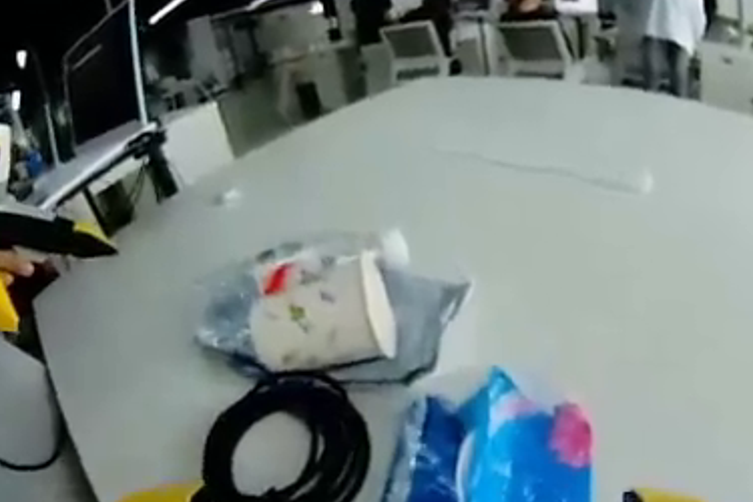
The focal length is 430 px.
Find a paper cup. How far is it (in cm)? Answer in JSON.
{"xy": [332, 320], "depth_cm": 24.2}
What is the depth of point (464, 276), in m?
0.356
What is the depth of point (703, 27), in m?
1.744
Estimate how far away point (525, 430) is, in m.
0.218
